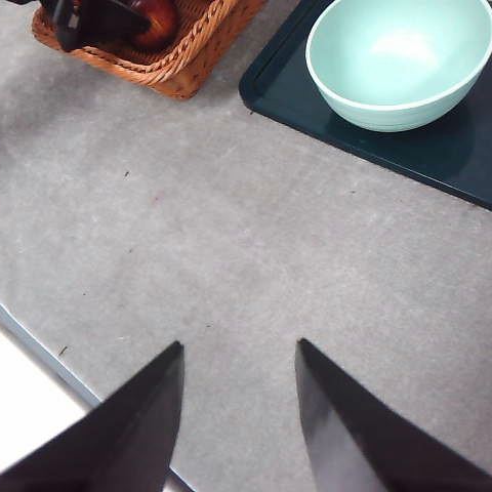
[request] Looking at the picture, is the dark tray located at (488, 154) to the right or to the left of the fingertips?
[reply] Right
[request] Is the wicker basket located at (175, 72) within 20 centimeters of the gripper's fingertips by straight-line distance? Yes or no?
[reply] No
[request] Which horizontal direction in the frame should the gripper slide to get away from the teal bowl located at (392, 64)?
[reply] Left
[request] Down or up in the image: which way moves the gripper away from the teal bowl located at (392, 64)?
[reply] Down
